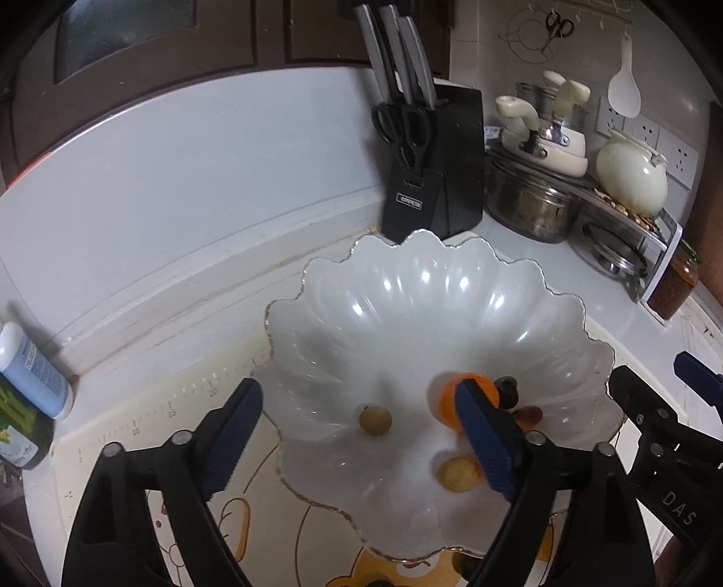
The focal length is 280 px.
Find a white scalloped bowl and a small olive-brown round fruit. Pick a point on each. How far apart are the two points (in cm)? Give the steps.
White scalloped bowl: pixel (407, 294), depth ≈ 27.5 cm
Small olive-brown round fruit: pixel (375, 420), depth ≈ 18.7 cm
Difference across the image ≈ 10.1 cm
Depth difference = 27.5 - 18.7 = 8.8 cm
Distance = √(difference across the image² + depth difference²) = √(10.1² + 8.8²) = 13.4 cm
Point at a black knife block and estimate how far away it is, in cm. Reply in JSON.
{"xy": [429, 181], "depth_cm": 30.8}
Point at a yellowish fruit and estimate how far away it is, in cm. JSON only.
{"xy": [459, 473], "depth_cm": 14.8}
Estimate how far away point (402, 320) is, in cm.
27.0
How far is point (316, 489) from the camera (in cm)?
12.2
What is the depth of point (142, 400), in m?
0.208
